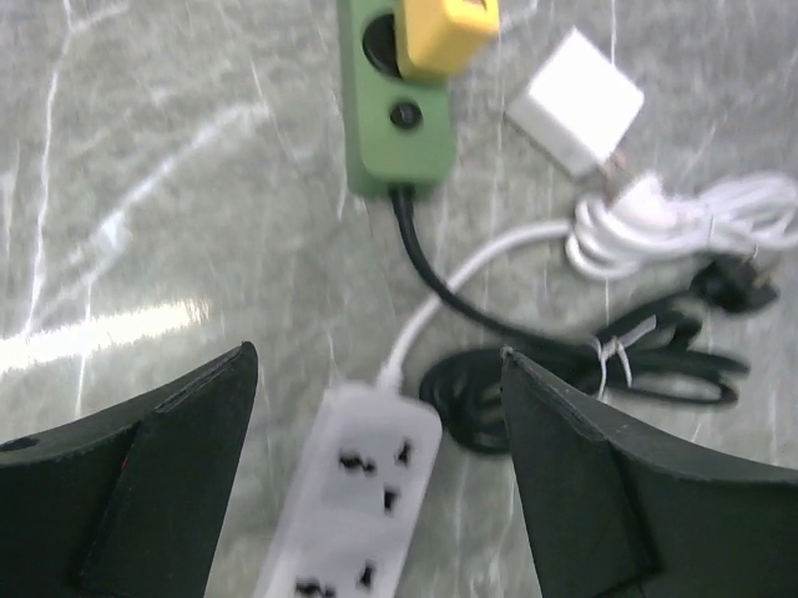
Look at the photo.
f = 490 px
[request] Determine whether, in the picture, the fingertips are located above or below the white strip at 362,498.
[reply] The fingertips appear above the white strip at 362,498 in the picture.
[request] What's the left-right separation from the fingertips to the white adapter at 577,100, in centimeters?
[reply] Around 9.8cm to the right.
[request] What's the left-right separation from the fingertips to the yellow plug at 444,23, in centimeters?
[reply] Around 2.3cm to the right.
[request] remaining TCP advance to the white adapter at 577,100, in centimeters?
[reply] Around 16.3cm to go.
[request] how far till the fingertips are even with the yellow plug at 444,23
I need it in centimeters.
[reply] Roughly 12.3cm.
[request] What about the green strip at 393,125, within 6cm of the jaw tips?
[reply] no
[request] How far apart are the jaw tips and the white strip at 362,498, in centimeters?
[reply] About 7.9cm from the white strip at 362,498.
